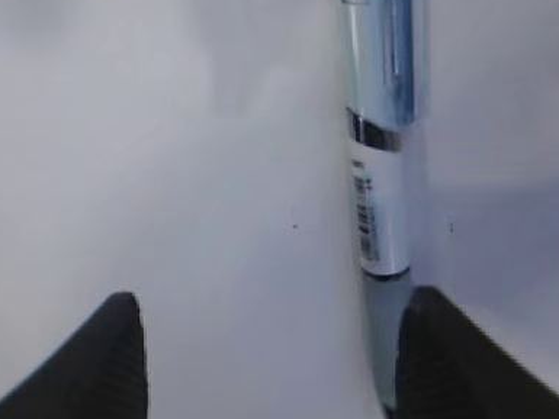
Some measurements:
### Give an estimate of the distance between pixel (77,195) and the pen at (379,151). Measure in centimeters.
7.9 centimeters.

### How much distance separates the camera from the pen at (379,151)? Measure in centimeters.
15.5 centimeters.

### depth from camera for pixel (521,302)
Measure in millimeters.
179 millimeters.

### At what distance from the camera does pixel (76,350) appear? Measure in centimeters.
9.7 centimeters.

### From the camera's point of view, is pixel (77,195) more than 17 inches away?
No.

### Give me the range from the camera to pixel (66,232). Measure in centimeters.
18.9 centimeters.

